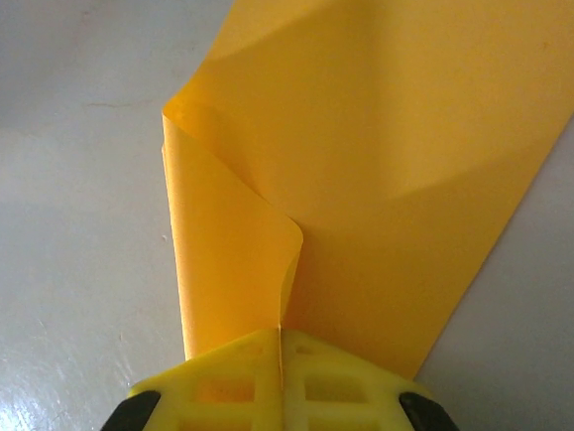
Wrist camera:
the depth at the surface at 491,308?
79 mm

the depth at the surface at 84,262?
141 mm

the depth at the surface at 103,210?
140 mm

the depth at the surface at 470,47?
86 mm

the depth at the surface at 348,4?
102 mm

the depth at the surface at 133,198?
133 mm

